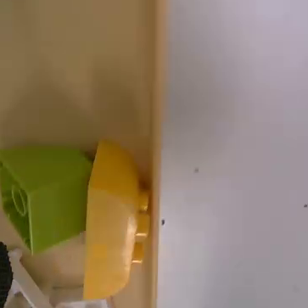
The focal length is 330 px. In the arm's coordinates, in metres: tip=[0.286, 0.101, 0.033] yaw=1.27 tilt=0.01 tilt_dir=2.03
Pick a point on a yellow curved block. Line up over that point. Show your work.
Yellow curved block: at (111, 225)
Going straight down, the gripper lands at: (168, 155)
Offset right in the image ≈ -0.022 m
Offset up in the image ≈ -0.012 m
Image right, in the arm's axes = (cos(yaw), sin(yaw)) = (cos(1.27), sin(1.27)) = (0.296, 0.955)
Image up, in the arm's axes = (-sin(yaw), cos(yaw)) = (-0.955, 0.296)
Move = offset right · image right + offset up · image up = -0.022 · (0.296, 0.955) + (-0.012) · (-0.955, 0.296) = (0.005, -0.025) m
New position = tip + move = (0.286, 0.101) + (0.005, -0.025) = (0.291, 0.076) m
Distance to move = √(0.005² + (-0.025)²) = 0.025 m
Lined up before the move (within 0.02 m)? 0.025 ≥ 0.02, so no
